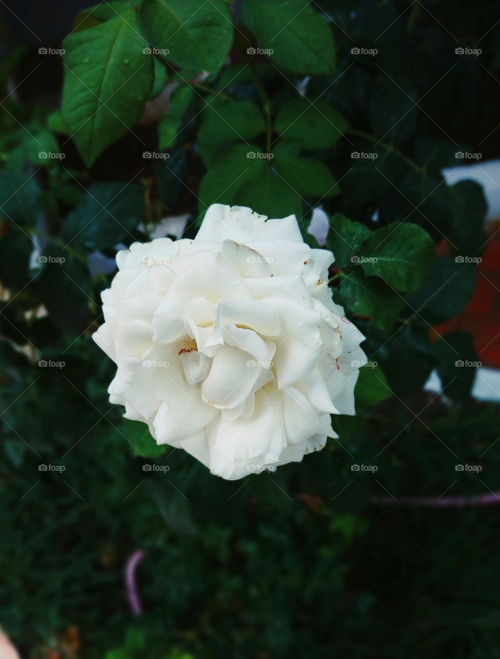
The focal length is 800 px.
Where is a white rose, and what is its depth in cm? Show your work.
Location: (232, 343)
Edges: (149, 244), (319, 449)
Size in the image = sqrt((319 - 149)^2 + (449 - 244)^2) = 266 px
Actual size: about 8.9 cm
Distance from the camera = focal length * actual size / size in the image = 800 * 8.9 / 266 = 26.8 cm
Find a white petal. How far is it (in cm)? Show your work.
Location: (245, 226)
Edges: (201, 223), (299, 230)
Size in the image = sqrt((299 - 201)^2 + (230 - 223)^2) = 98 px
Actual size: about 3.4 cm
Distance from the camera = focal length * actual size / size in the image = 800 * 3.4 / 98 = 27.8 cm
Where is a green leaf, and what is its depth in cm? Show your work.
Location: (105, 82)
Edges: (88, 165), (129, 10)
Size in the image = sqrt((129 - 88)^2 + (165 - 10)^2) = 160 px
Actual size: about 6.0 cm
Distance from the camera = focal length * actual size / size in the image = 800 * 6.0 / 160 = 30.0 cm
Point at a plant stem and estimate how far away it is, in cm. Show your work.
Location: (387, 148)
Edges: (348, 128), (425, 169)
Size in the image = sqrt((425 - 348)^2 + (169 - 128)^2) = 87 px
Actual size: about 4.2 cm
Distance from the camera = focal length * actual size / size in the image = 800 * 4.2 / 87 = 38.6 cm
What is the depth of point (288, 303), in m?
0.26
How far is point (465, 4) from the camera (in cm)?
41.3
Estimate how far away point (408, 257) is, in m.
0.30
